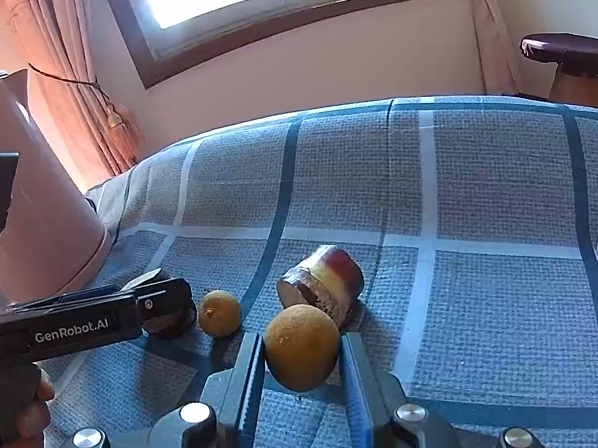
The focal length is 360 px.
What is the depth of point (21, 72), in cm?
23.8
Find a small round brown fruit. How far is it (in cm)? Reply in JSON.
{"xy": [302, 337], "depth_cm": 11.3}
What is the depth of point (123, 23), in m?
0.795
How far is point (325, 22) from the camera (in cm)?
117.5
